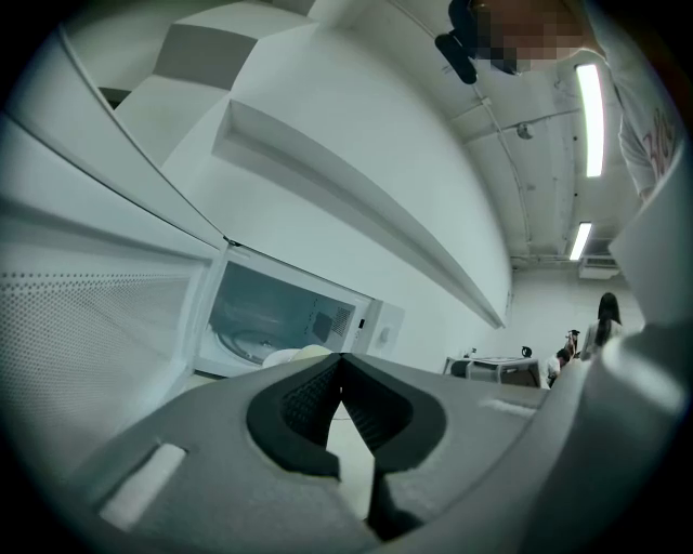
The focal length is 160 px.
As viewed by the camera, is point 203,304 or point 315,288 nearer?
point 203,304

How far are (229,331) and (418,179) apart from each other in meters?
1.08

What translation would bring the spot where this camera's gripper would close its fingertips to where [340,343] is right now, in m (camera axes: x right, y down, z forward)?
(-0.011, 0.111, 0.261)

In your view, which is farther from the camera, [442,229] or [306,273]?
[442,229]

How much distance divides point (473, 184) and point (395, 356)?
6.234ft

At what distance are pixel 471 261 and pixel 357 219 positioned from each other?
3.793 feet

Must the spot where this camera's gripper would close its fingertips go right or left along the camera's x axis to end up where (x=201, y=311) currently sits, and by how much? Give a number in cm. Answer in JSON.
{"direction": "left", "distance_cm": 21.7}

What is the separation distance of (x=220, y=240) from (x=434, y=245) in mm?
1070

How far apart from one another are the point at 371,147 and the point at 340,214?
0.34 m

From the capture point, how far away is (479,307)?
1.87 meters

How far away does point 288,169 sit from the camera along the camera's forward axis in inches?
23.63

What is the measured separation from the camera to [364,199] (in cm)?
76.3

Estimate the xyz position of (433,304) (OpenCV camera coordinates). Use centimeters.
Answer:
(71.2, 23.4, 116.4)

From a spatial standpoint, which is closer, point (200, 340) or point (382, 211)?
point (200, 340)

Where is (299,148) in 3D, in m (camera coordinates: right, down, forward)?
(-0.168, -0.499, 0.542)

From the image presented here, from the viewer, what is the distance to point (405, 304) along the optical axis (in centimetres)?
98.0

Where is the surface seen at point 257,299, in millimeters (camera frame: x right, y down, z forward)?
(-279, 81, 500)

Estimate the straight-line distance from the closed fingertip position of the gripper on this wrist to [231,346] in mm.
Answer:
321

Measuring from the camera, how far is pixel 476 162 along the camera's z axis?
1.49m

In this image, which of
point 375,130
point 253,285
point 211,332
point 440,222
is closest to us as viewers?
point 211,332

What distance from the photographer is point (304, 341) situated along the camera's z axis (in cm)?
53.4

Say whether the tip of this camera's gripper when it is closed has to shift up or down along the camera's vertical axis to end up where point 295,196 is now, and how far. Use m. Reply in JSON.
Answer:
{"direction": "up", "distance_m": 0.376}

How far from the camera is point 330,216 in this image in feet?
2.32

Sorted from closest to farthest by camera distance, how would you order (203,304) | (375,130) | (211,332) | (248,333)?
1. (203,304)
2. (211,332)
3. (248,333)
4. (375,130)

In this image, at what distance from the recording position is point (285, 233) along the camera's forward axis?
0.61 meters

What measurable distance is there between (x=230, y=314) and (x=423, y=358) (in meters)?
1.34

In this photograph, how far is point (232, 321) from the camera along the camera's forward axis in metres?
0.44
